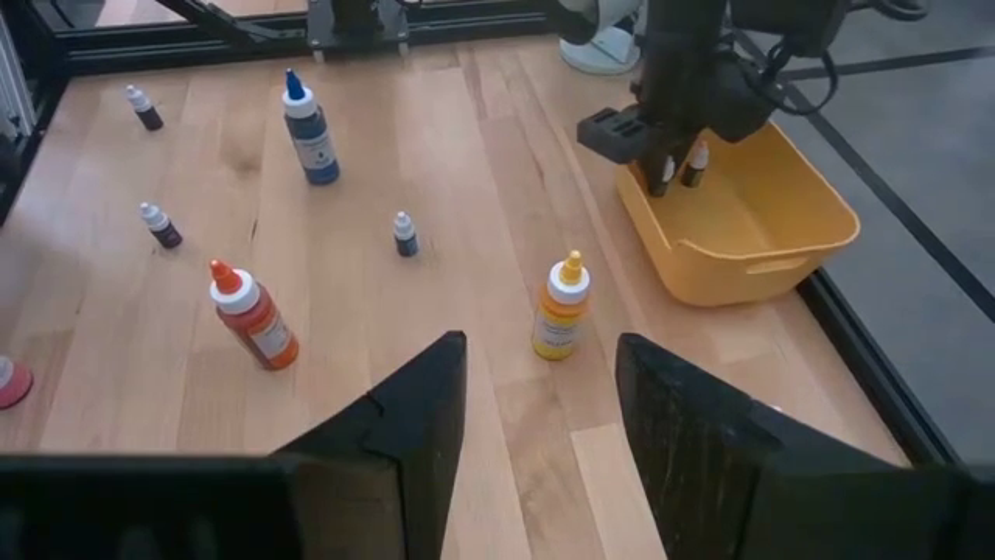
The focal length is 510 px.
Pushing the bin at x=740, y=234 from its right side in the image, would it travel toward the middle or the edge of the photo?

the middle

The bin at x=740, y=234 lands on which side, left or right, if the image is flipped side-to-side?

left

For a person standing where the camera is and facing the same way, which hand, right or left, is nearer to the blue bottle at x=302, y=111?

left

